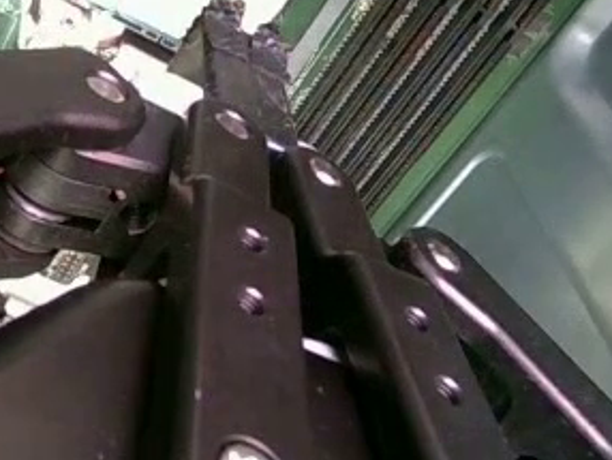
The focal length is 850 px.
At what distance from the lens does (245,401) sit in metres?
0.071

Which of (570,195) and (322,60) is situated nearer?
(570,195)

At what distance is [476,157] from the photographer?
245mm

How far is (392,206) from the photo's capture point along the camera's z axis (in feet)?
0.847

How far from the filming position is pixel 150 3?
0.206m

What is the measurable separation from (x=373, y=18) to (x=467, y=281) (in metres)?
0.113

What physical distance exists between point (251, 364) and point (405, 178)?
182mm

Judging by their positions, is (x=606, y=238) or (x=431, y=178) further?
(x=431, y=178)

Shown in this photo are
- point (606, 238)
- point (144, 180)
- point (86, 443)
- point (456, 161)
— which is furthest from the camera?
point (456, 161)

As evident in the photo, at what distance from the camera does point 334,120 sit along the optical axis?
238mm

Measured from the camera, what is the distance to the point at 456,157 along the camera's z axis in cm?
25.0

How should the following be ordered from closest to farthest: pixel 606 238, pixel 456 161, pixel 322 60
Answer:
pixel 606 238 → pixel 322 60 → pixel 456 161

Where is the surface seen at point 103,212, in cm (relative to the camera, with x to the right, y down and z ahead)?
(-2.7, -0.2, 11.1)

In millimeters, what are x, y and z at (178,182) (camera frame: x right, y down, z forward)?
(-16, -6, 105)

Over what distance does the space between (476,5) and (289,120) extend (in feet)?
0.327

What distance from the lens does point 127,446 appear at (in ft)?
0.229

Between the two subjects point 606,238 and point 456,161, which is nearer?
point 606,238

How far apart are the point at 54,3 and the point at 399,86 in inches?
3.74

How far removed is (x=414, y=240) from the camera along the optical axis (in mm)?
128

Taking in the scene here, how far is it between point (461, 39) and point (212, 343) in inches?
6.64

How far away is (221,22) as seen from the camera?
15.9 cm

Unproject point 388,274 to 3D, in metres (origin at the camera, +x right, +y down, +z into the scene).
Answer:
(0.009, 0.005, 0.105)

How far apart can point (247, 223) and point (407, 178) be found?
16.1cm
